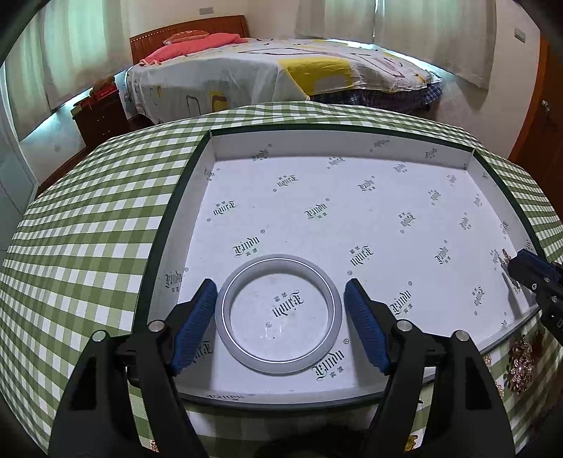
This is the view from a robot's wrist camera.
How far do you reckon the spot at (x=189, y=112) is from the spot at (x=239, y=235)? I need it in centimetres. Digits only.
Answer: 70.3
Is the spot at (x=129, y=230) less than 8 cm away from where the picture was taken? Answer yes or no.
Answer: no
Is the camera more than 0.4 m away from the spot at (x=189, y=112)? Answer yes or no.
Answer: yes
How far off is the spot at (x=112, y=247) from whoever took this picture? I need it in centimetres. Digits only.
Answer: 14.5
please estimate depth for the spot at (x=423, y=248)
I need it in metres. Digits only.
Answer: 0.139
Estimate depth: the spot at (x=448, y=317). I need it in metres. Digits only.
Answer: 0.103
